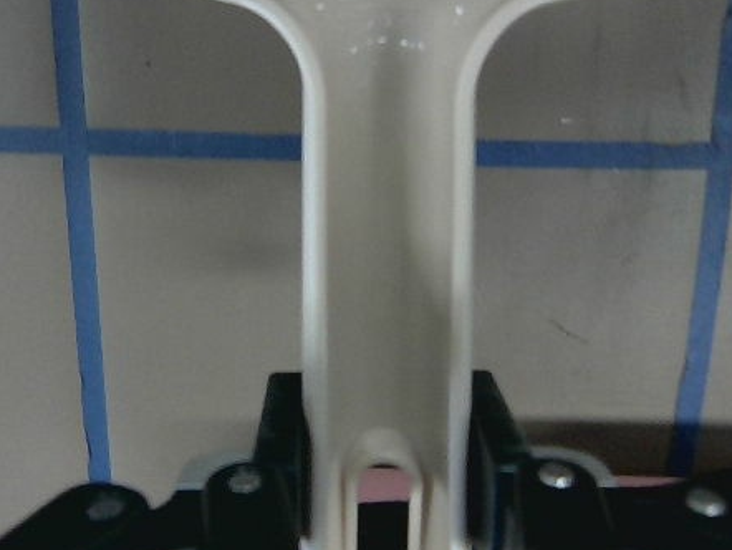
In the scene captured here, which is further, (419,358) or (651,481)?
(651,481)

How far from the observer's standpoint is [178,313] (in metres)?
0.299

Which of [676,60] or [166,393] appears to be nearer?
[676,60]

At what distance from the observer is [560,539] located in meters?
0.095

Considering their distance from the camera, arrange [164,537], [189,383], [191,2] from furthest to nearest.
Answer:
[189,383], [191,2], [164,537]

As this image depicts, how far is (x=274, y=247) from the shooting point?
0.291 metres

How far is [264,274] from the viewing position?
0.966 ft

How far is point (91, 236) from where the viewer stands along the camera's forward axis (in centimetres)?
28.7

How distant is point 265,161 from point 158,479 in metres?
0.141

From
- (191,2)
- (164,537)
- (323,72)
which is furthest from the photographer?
(191,2)

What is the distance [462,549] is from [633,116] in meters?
0.186

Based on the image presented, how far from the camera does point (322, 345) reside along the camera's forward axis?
0.487 ft

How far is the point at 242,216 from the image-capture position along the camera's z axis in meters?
0.287

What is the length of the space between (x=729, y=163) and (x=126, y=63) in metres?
0.221

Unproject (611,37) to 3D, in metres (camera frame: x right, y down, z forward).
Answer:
(0.086, -0.083, 0.271)

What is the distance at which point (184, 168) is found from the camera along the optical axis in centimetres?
28.0

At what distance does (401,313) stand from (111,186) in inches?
6.63

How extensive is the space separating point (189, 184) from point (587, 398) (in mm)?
176

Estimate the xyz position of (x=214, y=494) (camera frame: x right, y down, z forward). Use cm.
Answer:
(-2.1, 3.0, 10.8)

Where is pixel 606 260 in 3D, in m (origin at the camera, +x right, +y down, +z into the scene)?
(0.091, -0.006, 0.297)

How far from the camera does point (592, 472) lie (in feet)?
0.379

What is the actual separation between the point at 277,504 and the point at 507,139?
202mm

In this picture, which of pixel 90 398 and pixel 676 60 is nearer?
pixel 676 60
